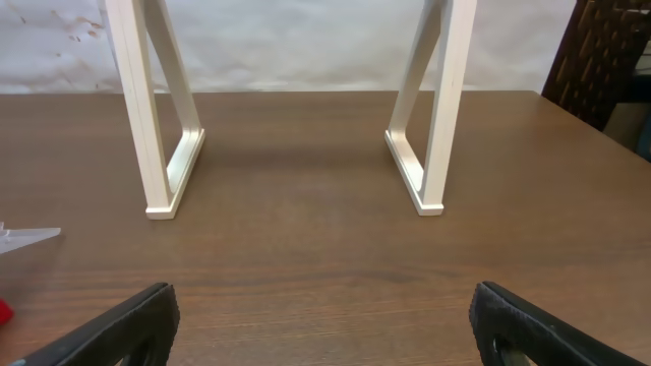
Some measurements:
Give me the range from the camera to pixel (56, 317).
25.5 cm

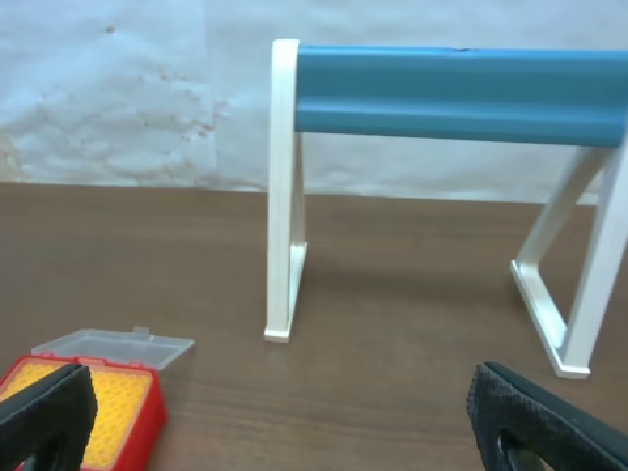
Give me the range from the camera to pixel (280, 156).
37.9 cm

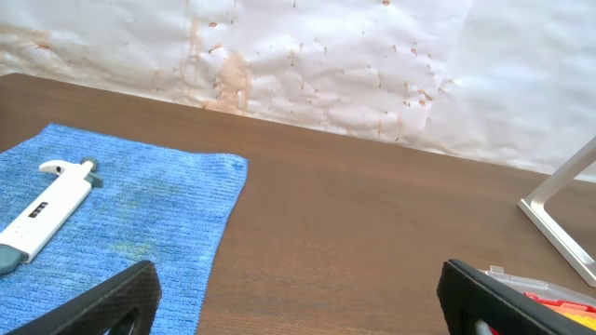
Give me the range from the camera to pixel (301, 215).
38.1 cm

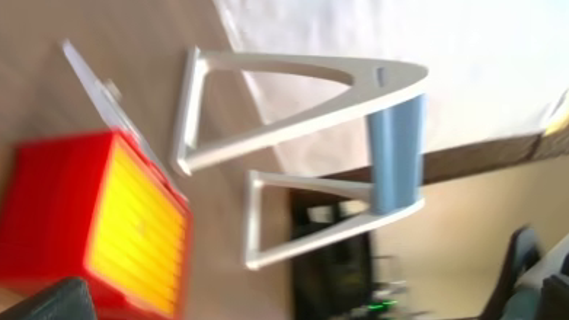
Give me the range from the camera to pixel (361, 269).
124.5 cm

